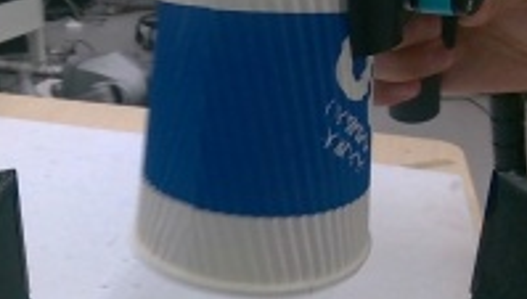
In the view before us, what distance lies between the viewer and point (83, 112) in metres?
0.598

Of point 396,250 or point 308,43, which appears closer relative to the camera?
point 308,43

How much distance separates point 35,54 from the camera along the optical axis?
2.683 m

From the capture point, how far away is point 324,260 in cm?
15.7

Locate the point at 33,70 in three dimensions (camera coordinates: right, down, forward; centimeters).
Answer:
(-105.7, -36.5, 256.6)

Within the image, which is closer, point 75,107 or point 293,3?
point 293,3

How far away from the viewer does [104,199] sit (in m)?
0.425

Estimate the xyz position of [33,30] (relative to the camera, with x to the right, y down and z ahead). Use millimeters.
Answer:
(-1096, -567, 2672)

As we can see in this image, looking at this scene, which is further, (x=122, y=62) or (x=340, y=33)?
(x=122, y=62)

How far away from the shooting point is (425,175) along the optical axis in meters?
0.498

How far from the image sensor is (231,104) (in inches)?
5.61

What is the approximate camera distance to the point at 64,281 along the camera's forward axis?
0.331 metres

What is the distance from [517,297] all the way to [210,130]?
0.082m

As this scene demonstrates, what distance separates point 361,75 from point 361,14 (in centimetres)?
1.6

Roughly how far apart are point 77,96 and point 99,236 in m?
1.743

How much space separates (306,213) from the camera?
151 millimetres

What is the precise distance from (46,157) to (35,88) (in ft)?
6.499
